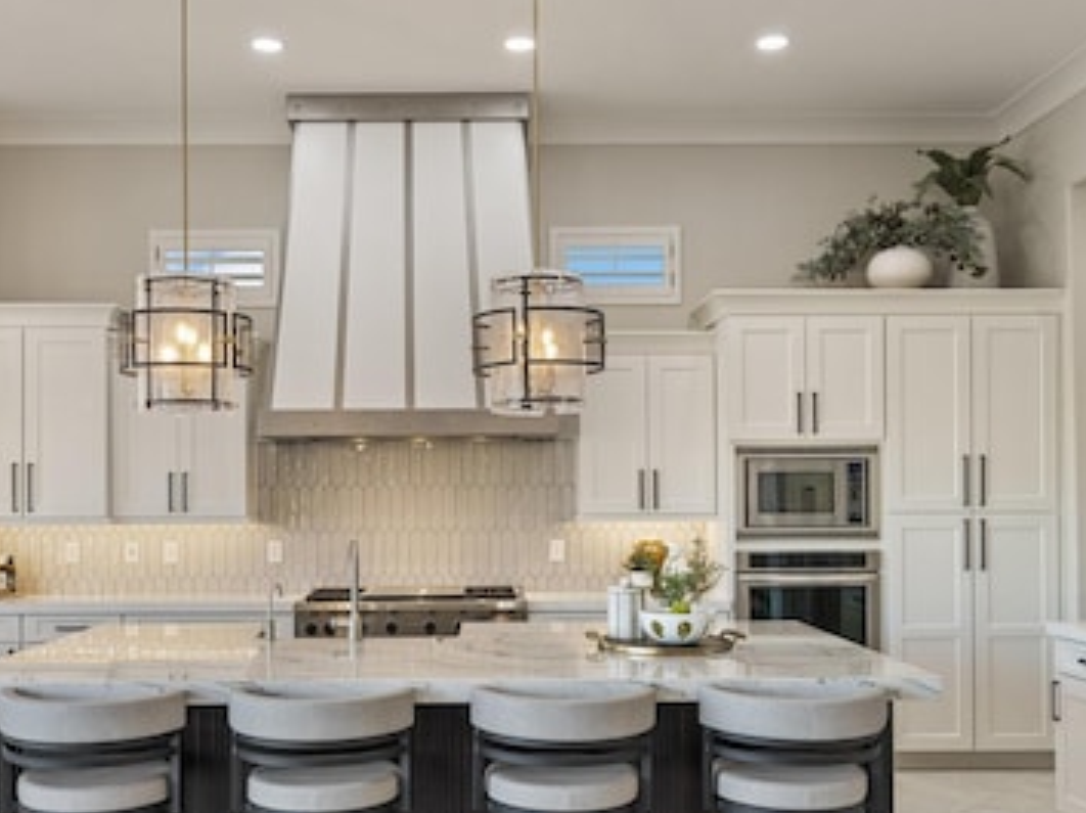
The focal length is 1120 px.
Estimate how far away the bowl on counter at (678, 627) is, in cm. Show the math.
Endpoints: (639, 626), (709, 626)
True size ~ 24.5 cm
Size in pixels = 709 - 639 = 70 px
Distance from the camera = focal length * true size / size in pixels = 1120 * 24.5 / 70 = 392.0 cm
